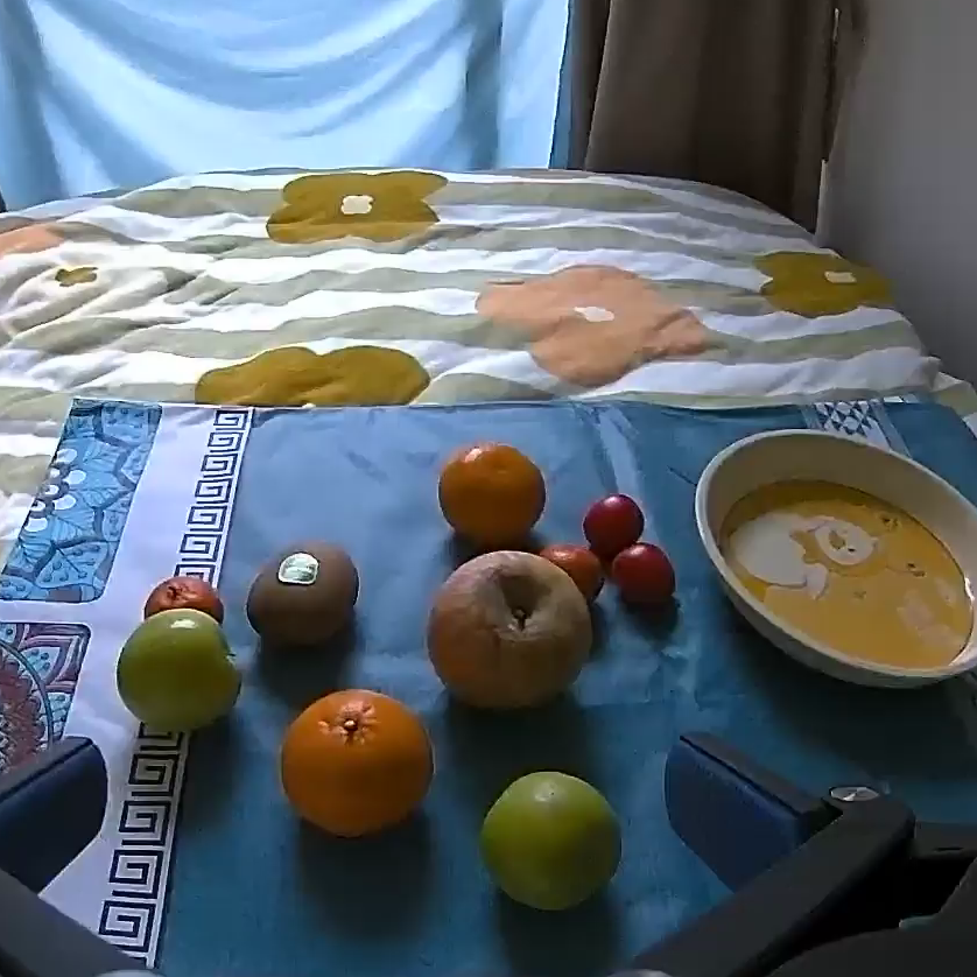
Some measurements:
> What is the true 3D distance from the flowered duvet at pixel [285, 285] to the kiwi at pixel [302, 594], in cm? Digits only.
81.4
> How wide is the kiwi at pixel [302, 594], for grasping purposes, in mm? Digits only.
56
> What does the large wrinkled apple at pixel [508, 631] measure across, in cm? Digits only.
7.2
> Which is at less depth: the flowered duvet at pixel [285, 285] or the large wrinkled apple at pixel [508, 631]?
large wrinkled apple
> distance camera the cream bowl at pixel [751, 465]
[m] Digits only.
0.492
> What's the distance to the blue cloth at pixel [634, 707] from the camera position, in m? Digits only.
0.393
